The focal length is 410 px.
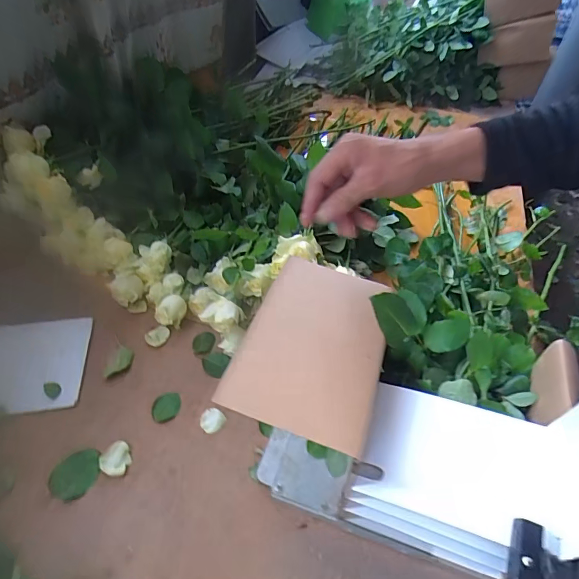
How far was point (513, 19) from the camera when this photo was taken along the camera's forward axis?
3.936ft

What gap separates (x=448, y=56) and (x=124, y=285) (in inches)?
45.64

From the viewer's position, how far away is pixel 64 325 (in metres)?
0.64

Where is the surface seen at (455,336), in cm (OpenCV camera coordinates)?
(18.9, 5.3, 46.4)

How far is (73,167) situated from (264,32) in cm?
97.5

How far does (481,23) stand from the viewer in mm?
1180

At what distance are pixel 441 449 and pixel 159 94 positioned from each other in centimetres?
75.0

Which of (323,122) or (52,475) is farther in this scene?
(323,122)

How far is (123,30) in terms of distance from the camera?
78.7 centimetres

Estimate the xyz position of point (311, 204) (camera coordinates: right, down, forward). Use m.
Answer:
(0.022, -0.084, 0.404)

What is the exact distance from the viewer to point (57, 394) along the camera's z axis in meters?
0.56

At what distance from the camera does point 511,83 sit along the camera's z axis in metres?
1.31

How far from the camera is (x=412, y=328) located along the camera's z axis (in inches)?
18.37

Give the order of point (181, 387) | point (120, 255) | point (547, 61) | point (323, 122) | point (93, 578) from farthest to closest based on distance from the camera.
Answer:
point (547, 61)
point (323, 122)
point (120, 255)
point (181, 387)
point (93, 578)

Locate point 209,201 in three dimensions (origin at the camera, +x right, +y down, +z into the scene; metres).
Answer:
(-0.152, -0.167, 0.768)

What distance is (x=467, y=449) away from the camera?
42.3 centimetres

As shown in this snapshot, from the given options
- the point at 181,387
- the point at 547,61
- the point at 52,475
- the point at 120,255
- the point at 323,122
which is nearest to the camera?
the point at 52,475

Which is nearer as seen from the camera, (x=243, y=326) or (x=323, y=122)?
(x=243, y=326)

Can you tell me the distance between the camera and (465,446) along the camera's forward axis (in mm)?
424

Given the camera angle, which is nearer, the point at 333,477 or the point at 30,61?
the point at 333,477

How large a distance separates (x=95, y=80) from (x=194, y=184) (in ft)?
0.80

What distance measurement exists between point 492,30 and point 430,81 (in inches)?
8.35

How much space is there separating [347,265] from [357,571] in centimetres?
39.6
